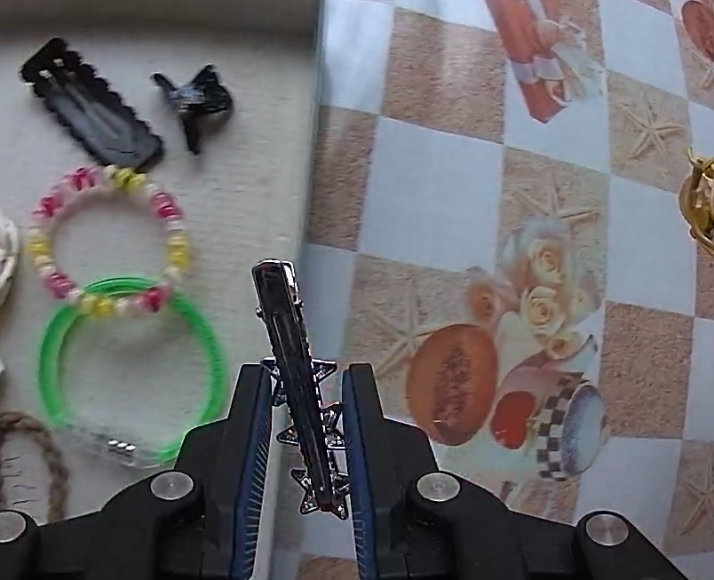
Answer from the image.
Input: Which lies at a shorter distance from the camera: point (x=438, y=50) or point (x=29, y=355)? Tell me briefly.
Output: Closer: point (x=29, y=355)
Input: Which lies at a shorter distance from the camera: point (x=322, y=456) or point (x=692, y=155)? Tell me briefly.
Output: Closer: point (x=322, y=456)
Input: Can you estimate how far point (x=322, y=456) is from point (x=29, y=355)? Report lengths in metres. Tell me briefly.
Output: I'd say 0.152 meters.
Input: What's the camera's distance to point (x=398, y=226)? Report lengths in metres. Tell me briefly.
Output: The camera is 0.243 meters from point (x=398, y=226).
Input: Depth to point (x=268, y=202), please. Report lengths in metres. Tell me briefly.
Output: About 0.230 meters.
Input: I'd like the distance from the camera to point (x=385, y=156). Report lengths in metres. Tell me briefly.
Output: Approximately 0.247 meters.
